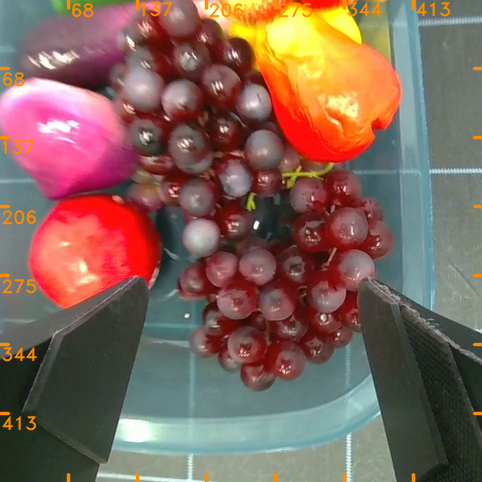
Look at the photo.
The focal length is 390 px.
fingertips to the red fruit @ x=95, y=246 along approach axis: 2 inches
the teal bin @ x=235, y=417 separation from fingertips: 3 inches
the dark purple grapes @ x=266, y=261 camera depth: 8 inches
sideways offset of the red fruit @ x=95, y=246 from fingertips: Left by 3 inches
